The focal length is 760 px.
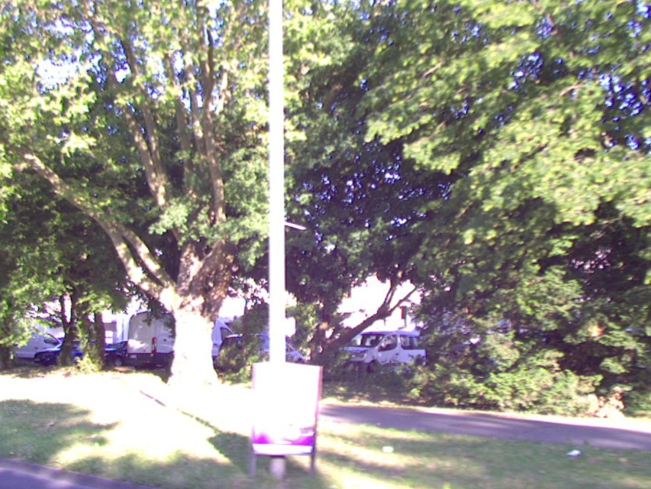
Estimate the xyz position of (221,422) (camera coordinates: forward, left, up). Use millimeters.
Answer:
(10640, 1479, -2474)

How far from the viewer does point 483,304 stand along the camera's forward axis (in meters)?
17.5

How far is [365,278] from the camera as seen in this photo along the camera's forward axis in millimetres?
23362

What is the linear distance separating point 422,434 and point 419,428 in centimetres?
40

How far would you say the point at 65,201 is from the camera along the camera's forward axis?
27120 mm

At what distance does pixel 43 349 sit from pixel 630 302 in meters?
31.6

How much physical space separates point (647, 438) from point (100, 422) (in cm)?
760

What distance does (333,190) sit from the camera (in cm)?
2606

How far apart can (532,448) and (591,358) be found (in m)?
10.3

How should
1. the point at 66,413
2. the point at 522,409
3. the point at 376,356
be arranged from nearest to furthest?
the point at 66,413
the point at 522,409
the point at 376,356

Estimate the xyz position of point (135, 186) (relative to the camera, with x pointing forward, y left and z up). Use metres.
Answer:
(30.36, 7.53, 2.19)

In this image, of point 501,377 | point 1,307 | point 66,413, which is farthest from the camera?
point 1,307

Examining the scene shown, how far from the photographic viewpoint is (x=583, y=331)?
51.4 feet

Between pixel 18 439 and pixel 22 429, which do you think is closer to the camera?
pixel 18 439

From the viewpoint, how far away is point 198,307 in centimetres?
2271

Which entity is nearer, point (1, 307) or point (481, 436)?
point (481, 436)

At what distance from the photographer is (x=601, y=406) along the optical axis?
48.4 ft

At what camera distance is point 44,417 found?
11721mm

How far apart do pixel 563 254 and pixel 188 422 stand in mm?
10124

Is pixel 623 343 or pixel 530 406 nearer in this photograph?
pixel 530 406

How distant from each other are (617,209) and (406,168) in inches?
286

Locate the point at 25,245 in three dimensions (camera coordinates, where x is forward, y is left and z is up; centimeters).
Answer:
(2604, 1032, -4)

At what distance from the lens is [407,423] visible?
1115cm
